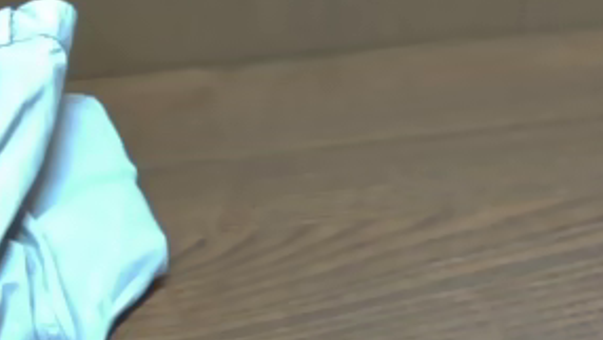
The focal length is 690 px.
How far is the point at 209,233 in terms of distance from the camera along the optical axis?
40.8cm

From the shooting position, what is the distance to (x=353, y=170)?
44.9 centimetres

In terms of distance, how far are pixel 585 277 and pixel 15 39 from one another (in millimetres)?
362

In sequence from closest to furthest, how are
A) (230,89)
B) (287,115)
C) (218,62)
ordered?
(287,115) → (230,89) → (218,62)

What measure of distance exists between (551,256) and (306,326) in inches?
5.28

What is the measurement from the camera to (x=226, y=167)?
467 mm

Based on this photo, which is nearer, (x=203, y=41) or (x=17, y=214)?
(x=17, y=214)

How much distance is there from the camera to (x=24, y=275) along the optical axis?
325mm

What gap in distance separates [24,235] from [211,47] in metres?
0.306

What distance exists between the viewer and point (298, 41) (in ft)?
2.012

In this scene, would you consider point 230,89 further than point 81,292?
Yes

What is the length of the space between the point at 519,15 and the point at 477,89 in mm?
126

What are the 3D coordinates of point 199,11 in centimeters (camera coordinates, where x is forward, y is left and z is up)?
(59.4, 9.0, 13.9)

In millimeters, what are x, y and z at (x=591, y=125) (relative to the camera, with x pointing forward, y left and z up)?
(470, -198, 31)

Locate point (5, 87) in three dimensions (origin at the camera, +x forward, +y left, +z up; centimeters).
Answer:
(38.4, 16.8, 4.7)

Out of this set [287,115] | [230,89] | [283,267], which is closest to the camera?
[283,267]

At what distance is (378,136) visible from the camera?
1.587 ft

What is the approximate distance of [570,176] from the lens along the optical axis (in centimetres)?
42.1

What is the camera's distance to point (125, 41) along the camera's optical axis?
606 millimetres

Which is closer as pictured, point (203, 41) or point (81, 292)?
point (81, 292)

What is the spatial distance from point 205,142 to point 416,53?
0.213 m

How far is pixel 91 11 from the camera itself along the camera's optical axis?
59.0cm

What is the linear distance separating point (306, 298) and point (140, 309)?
86mm
